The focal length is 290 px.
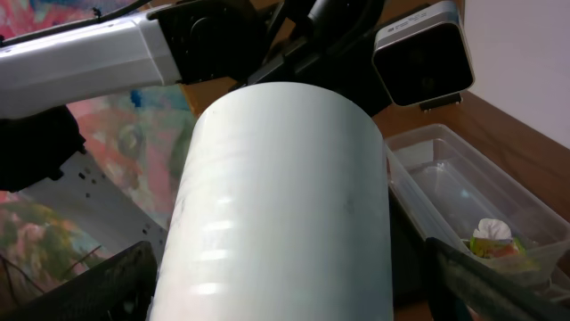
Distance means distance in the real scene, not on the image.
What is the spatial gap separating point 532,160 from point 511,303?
27.55 inches

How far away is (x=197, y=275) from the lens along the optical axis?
0.204 feet

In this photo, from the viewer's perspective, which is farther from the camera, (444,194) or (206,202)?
(444,194)

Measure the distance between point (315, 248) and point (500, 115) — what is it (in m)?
0.868

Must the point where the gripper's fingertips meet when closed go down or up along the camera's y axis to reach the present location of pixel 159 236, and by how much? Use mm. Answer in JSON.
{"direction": "down", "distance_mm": 75}

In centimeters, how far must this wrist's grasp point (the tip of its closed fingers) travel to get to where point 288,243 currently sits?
3.8

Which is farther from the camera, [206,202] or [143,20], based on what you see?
[143,20]

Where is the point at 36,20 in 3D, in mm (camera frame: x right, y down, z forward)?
(-626, -355, 732)

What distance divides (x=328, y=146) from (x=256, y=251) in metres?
0.031

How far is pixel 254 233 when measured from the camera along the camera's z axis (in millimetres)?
62

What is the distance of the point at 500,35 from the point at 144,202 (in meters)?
1.189

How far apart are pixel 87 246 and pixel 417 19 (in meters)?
1.390

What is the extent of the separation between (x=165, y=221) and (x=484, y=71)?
116.8 cm

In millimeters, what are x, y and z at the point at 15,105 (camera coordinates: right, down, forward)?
(-241, -48, 259)

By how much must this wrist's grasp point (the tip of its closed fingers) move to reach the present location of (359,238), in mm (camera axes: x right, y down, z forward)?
(18, -16, -28)

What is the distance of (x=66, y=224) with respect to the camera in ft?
3.596

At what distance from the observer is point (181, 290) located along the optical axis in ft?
0.207

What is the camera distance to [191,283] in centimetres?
6.2

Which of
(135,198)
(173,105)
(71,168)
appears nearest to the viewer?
(71,168)

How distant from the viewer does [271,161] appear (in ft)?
0.227

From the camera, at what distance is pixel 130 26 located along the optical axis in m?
0.217

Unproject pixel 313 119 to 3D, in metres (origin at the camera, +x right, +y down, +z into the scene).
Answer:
(0.008, -0.011, 0.077)

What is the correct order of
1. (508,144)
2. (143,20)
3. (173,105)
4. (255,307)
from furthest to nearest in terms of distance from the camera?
(173,105) > (508,144) > (143,20) > (255,307)

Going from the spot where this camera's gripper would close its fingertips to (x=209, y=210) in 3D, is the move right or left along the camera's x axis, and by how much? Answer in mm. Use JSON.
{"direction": "left", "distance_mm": 17}

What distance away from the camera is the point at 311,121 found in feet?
0.249

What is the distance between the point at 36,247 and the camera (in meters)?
1.118
